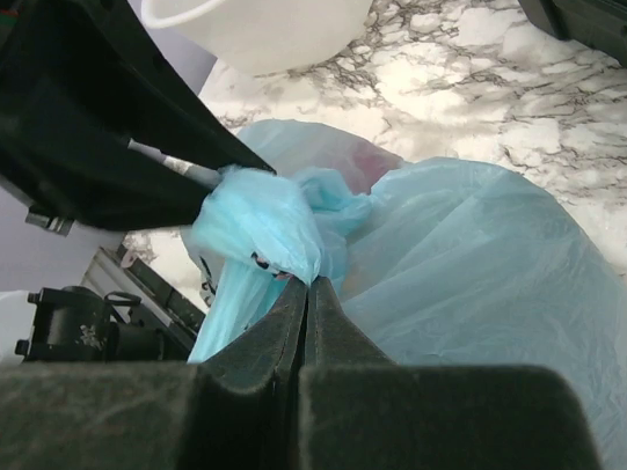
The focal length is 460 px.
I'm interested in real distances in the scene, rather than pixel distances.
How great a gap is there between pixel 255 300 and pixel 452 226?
10.4 centimetres

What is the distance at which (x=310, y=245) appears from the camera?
0.466ft

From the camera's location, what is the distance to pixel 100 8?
155 millimetres

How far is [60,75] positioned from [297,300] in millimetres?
121

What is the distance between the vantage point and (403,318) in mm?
185

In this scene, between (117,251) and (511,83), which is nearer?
(511,83)

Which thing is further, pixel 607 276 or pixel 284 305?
pixel 607 276

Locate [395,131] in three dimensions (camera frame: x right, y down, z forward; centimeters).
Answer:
(7.6, -9.6, 41.8)

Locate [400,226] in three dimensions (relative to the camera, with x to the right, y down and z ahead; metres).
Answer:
(0.042, -0.004, 0.219)

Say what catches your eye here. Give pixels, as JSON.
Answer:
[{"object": "reddish tint", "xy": [362, 161]}, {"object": "handle strand", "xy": [263, 232]}]

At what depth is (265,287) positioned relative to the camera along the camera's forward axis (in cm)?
14.9

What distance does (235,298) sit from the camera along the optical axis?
150 mm

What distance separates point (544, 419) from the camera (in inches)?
1.20

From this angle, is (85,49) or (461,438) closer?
(461,438)

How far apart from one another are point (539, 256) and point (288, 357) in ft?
0.510

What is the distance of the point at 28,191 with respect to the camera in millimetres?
183

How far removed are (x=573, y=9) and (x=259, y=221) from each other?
221mm

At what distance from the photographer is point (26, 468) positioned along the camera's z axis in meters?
0.030
